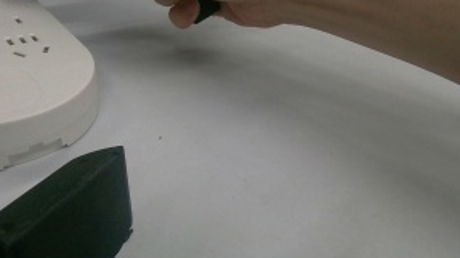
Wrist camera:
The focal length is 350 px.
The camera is 15.4cm above the table.
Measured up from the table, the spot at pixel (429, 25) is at 9.2cm.
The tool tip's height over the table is 7.7cm.
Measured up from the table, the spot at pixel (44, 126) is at 2.1cm.
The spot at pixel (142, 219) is 0.0cm above the table.
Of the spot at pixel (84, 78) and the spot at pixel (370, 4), the spot at pixel (84, 78) is lower.
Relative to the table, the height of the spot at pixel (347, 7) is 8.4cm.
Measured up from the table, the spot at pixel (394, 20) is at 8.7cm.
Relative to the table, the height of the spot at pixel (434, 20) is 9.6cm.
